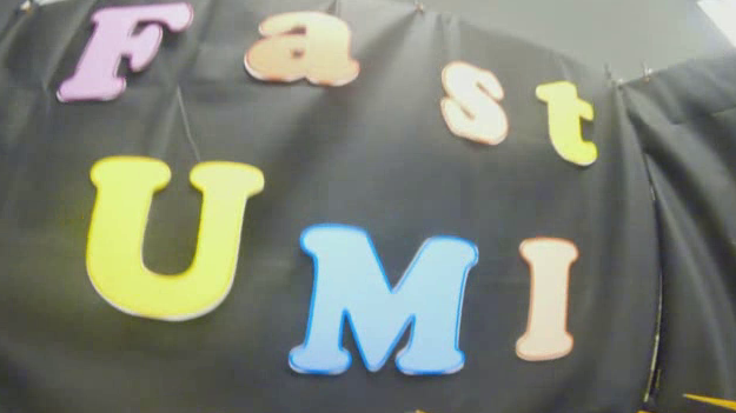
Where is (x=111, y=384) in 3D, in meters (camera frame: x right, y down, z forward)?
(-0.430, 0.335, 0.460)

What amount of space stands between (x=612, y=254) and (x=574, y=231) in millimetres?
141

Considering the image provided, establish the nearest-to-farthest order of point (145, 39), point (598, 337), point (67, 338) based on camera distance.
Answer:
point (67, 338) < point (145, 39) < point (598, 337)

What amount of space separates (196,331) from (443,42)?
784mm

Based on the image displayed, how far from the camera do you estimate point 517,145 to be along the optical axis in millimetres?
726

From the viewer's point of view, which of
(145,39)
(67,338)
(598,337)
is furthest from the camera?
(598,337)

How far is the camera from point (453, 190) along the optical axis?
2.211 feet

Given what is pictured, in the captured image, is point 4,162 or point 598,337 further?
point 598,337

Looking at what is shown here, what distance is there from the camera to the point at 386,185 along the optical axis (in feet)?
2.096

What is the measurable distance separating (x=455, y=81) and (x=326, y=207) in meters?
0.395

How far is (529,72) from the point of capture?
76.2cm

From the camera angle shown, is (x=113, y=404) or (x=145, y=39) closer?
(x=113, y=404)

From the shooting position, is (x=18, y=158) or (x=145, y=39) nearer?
(x=18, y=158)

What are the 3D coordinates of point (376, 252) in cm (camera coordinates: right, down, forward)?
(1.4, 8.5, 61.4)

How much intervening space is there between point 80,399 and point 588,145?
1.196 m

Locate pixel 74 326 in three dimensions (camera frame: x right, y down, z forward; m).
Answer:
(-0.490, 0.217, 0.460)

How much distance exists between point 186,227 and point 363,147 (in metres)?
0.331

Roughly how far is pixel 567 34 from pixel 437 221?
0.773m

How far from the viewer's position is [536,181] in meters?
0.710

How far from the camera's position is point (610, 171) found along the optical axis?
758mm

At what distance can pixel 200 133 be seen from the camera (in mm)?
578

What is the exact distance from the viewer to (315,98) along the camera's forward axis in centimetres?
63.3

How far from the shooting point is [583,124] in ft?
2.553
